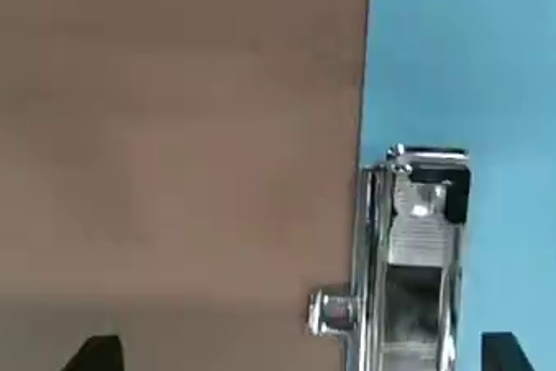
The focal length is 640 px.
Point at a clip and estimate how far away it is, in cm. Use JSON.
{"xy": [410, 312], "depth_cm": 17.0}
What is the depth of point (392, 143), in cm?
16.9
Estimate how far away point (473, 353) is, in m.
0.176
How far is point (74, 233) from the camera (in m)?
0.171
